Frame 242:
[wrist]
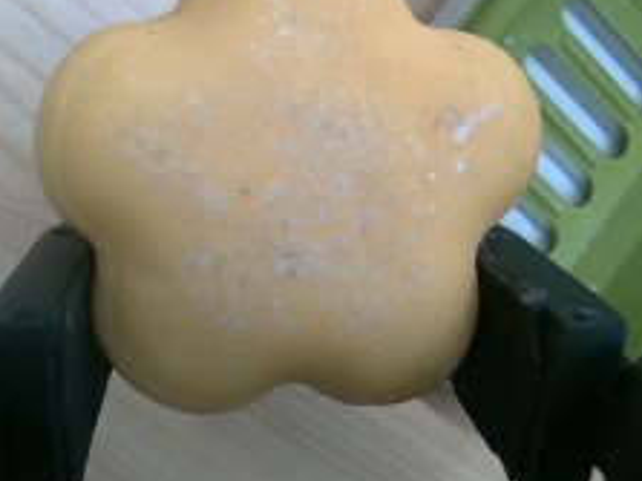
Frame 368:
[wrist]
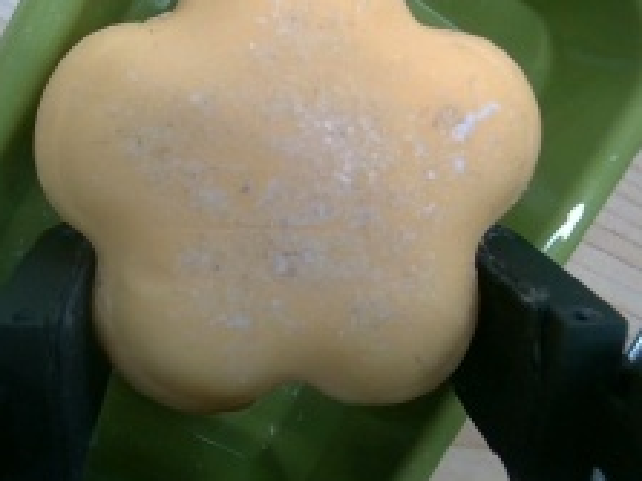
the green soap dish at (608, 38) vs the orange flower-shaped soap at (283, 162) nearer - the orange flower-shaped soap
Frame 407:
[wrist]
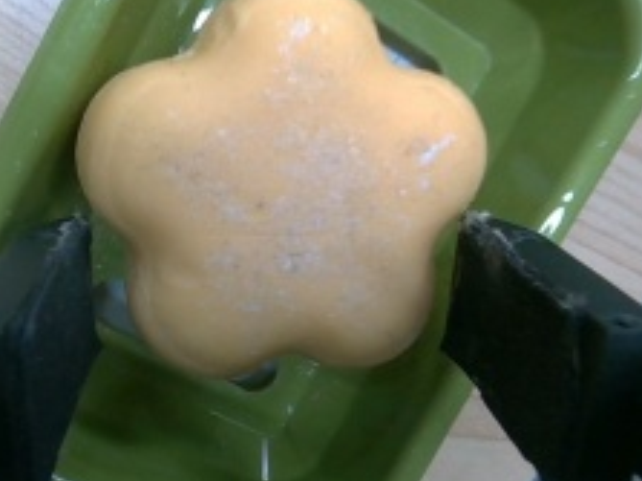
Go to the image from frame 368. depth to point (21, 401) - 6.5 centimeters
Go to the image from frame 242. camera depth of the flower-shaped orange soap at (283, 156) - 7.0 centimeters
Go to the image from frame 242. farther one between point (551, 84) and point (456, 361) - point (551, 84)
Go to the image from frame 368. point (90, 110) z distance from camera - 6.6 centimeters
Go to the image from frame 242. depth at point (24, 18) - 13.9 centimeters
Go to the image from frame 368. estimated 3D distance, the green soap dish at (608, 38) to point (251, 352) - 8.4 centimeters
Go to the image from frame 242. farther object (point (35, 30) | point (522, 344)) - point (35, 30)
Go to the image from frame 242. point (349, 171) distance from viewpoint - 7.3 centimeters
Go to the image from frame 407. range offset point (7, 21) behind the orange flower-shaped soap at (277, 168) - 3.9 centimeters
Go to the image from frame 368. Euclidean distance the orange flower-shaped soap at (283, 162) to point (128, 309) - 2.6 centimeters
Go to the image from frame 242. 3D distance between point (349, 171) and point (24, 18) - 10.8 centimeters
